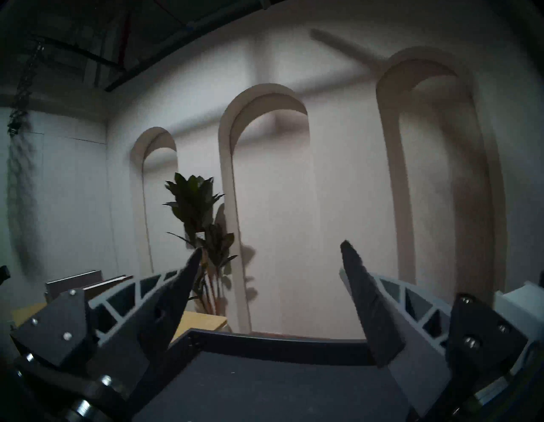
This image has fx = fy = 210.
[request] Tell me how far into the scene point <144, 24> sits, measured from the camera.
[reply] 9.7 ft
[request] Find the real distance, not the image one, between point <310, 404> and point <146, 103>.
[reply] 9.2 ft
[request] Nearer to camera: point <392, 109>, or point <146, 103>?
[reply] Point <392, 109>
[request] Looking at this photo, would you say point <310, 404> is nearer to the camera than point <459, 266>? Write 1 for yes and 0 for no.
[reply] 1
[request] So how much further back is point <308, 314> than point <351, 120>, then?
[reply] 1.2 ft
